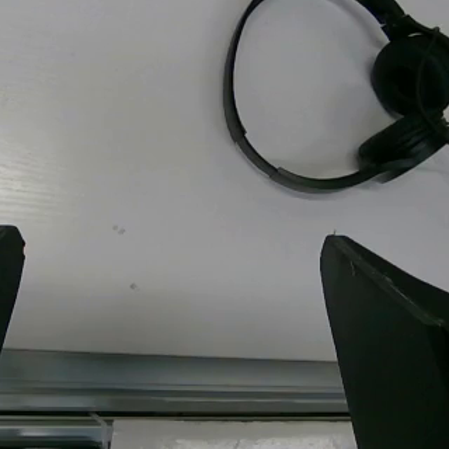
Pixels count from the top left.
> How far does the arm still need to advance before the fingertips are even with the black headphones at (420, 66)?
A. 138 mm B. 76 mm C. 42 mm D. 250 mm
D
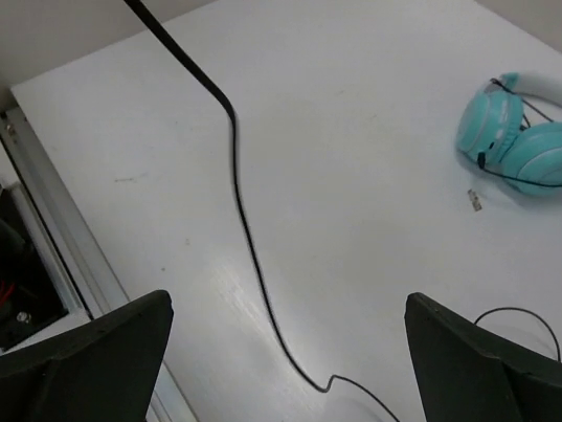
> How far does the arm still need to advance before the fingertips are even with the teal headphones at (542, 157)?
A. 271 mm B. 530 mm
A
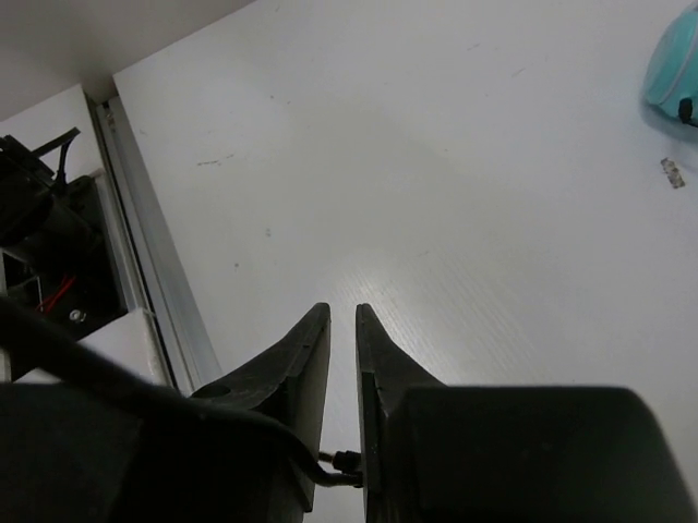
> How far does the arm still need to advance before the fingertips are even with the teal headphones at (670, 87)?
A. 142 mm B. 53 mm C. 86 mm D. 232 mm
D
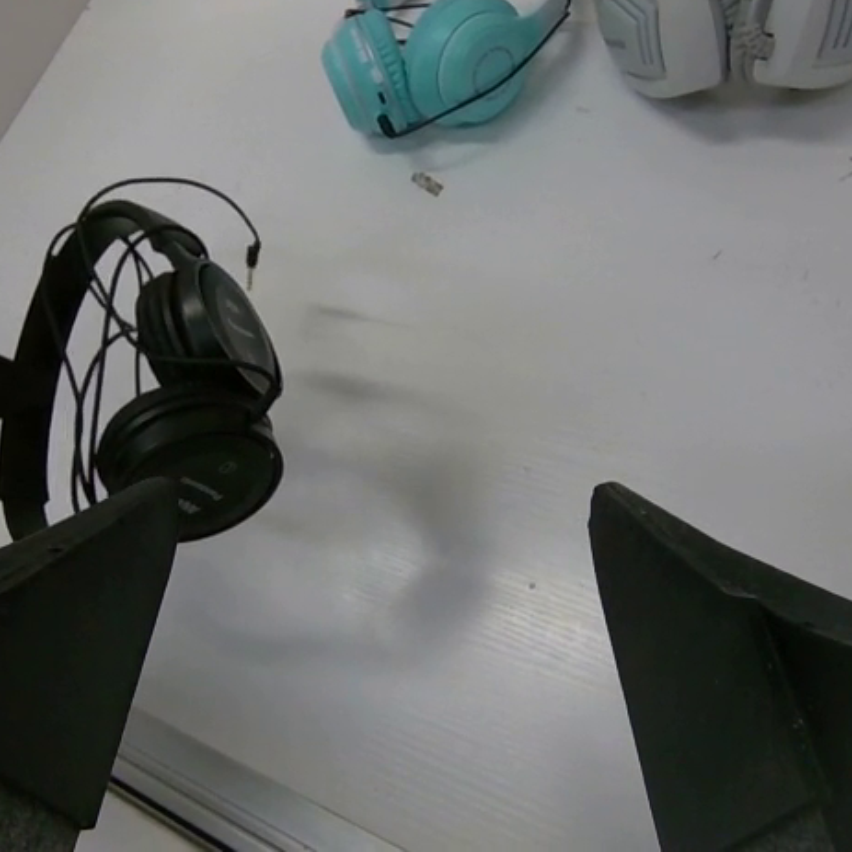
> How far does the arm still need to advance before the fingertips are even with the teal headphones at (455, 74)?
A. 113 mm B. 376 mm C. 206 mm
B
